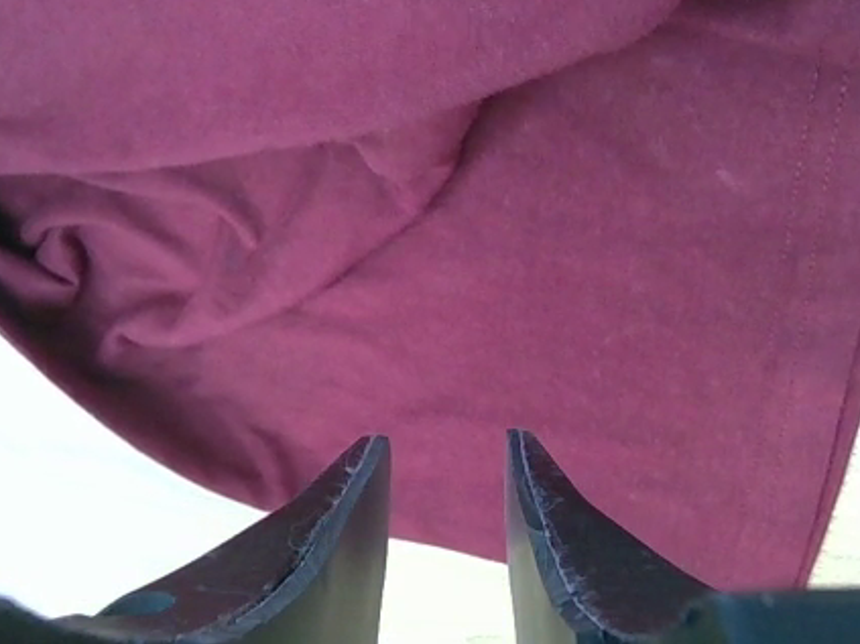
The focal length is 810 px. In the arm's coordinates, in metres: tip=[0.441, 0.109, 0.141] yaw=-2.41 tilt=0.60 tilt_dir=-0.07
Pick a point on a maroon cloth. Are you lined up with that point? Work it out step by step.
Maroon cloth: at (440, 161)
Going straight down, the gripper lands at: (616, 260)
Offset right in the image ~ -0.049 m
Offset up in the image ~ 0.029 m
Image right, in the arm's axes = (cos(yaw), sin(yaw)) = (cos(-2.41), sin(-2.41)) = (-0.744, -0.668)
Image up, in the arm's axes = (-sin(yaw), cos(yaw)) = (0.668, -0.744)
Move = offset right * image right + offset up * image up = -0.049 * (-0.744, -0.668) + 0.029 * (0.668, -0.744) = (0.056, 0.011) m
New position = tip + move = (0.441, 0.109) + (0.056, 0.011) = (0.497, 0.120) m
Length of the move = sqrt(0.056**2 + 0.011**2) = 0.057 m
Lined up (within 0.02 m)? 0.057 >= 0.02, so no
